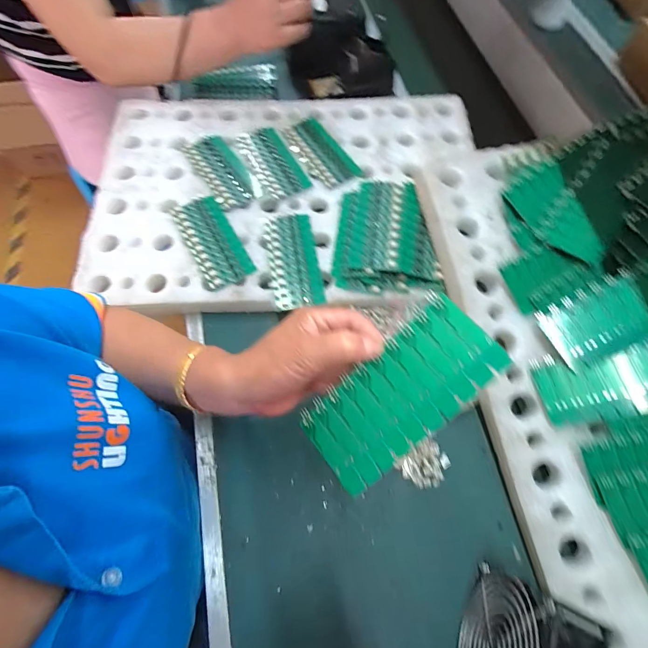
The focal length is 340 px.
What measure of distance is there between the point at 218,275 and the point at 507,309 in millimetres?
348

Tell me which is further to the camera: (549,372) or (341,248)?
(341,248)

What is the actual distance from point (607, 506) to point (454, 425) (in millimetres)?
147

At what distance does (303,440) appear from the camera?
38.8cm

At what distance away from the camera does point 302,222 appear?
0.47m

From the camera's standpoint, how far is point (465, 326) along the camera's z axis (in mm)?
220

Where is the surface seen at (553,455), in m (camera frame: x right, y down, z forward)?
(0.232, 0.133, 0.342)

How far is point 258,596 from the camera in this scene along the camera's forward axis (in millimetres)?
334

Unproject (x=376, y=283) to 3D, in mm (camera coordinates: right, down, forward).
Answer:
(66, -51, 424)

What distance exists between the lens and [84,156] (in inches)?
34.20

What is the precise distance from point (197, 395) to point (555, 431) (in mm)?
349

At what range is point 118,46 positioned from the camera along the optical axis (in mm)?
516

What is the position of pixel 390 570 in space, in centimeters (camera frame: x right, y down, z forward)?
(6.8, 25.3, 34.6)

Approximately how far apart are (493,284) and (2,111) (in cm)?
176.4

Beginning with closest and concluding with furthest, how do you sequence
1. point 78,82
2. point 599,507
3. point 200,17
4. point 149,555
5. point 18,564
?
1. point 18,564
2. point 149,555
3. point 599,507
4. point 200,17
5. point 78,82

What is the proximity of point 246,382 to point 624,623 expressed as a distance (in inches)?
15.65

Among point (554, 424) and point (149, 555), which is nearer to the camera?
point (149, 555)

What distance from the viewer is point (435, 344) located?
0.23 m

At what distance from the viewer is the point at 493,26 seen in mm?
847

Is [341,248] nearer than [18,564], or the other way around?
[18,564]

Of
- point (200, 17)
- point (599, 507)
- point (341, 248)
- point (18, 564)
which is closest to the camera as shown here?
point (18, 564)

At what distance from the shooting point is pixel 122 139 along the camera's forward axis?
1.708 feet

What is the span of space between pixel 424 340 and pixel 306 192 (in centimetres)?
34.3
